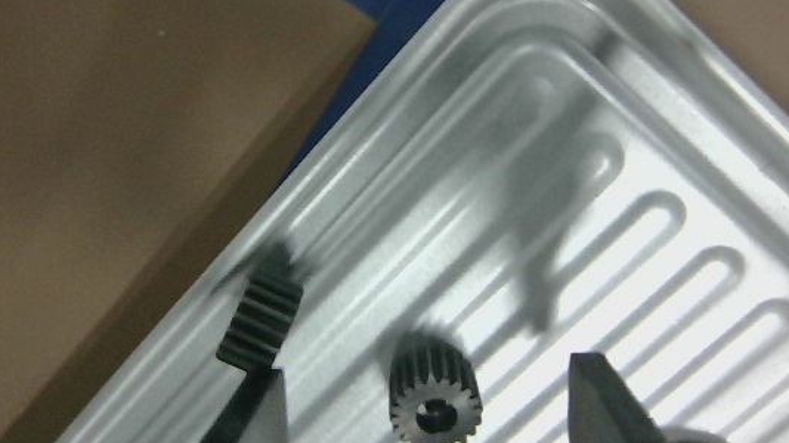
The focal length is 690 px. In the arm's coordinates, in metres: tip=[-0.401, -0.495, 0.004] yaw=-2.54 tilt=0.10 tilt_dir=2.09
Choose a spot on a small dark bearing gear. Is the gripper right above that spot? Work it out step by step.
Small dark bearing gear: at (438, 412)
Going straight down, the gripper lands at: (422, 387)
Gap right in the image ≈ 0.003 m
Gap up in the image ≈ -0.006 m
Image right, in the arm's axes = (cos(yaw), sin(yaw)) = (cos(-2.54), sin(-2.54)) = (-0.824, -0.566)
Image up, in the arm's axes = (-sin(yaw), cos(yaw)) = (0.566, -0.824)
Move = gap right × image right + gap up × image up = 0.003 × (-0.824, -0.566) + (-0.006) × (0.566, -0.824) = (-0.006, 0.003) m
Target = tip + move = (-0.401, -0.495) + (-0.006, 0.003) = (-0.407, -0.492) m
Length of the move = √((-0.006)² + 0.003²) = 0.007 m
Lined up (within 0.02 m)? 0.007 < 0.02, so yes
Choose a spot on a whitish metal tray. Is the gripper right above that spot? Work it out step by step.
Whitish metal tray: at (667, 81)
Going straight down, the gripper lands at: (422, 387)
Gap right in the image ≈ 0.053 m
Gap up in the image ≈ 0.070 m
Image right, in the arm's axes = (cos(yaw), sin(yaw)) = (cos(-2.54), sin(-2.54)) = (-0.824, -0.566)
Image up, in the arm's axes = (-sin(yaw), cos(yaw)) = (0.566, -0.824)
Move = gap right × image right + gap up × image up = 0.053 × (-0.824, -0.566) + 0.070 × (0.566, -0.824) = (-0.004, -0.088) m
Target = tip + move = (-0.401, -0.495) + (-0.004, -0.088) = (-0.405, -0.583) m
Length of the move = √((-0.004)² + (-0.088)²) = 0.088 m
Lined up (within 0.02 m)? 0.088 ≥ 0.02, so no
